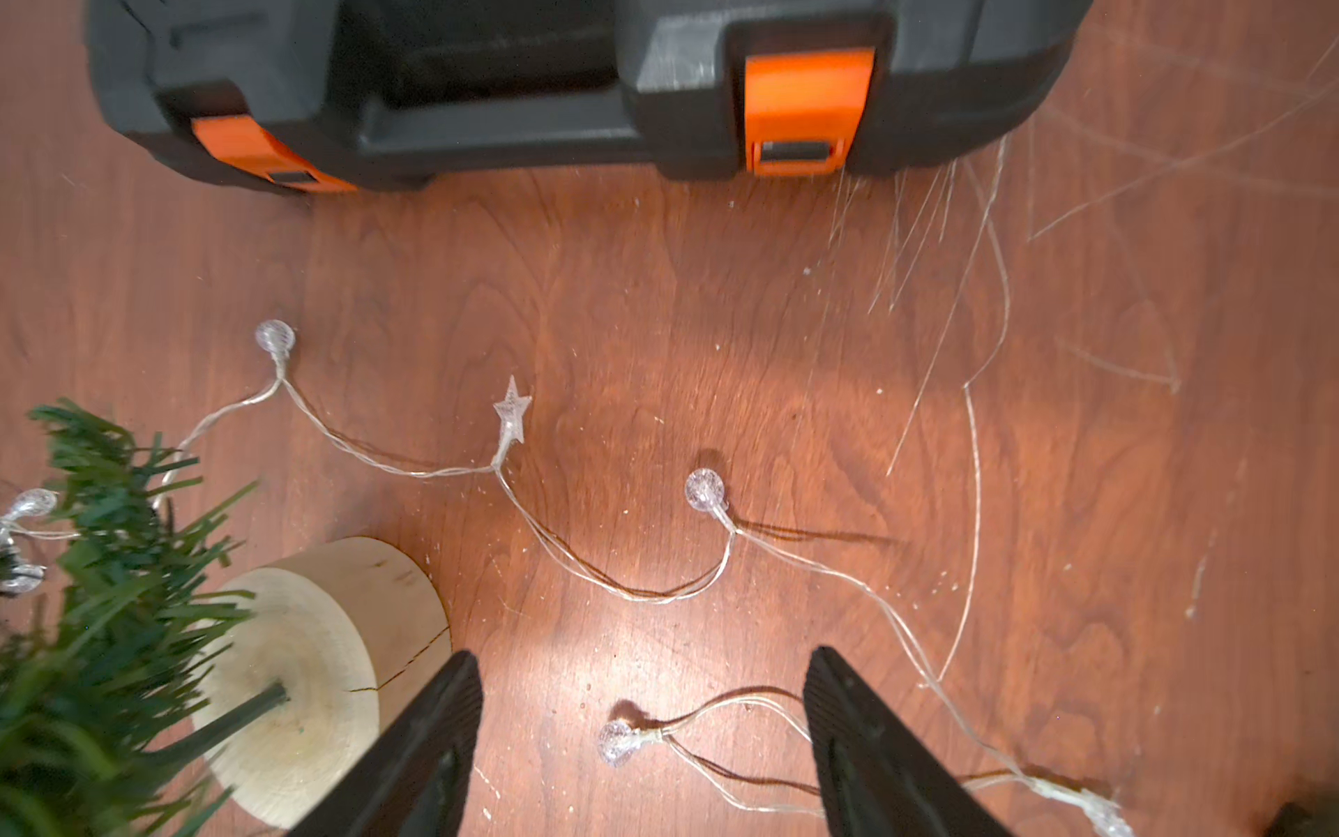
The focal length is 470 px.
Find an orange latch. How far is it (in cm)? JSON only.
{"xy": [806, 91], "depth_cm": 13.3}
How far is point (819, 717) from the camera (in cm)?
8.7
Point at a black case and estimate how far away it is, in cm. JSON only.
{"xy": [397, 91], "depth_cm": 19.4}
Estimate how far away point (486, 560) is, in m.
0.231
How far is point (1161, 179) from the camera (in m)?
0.163
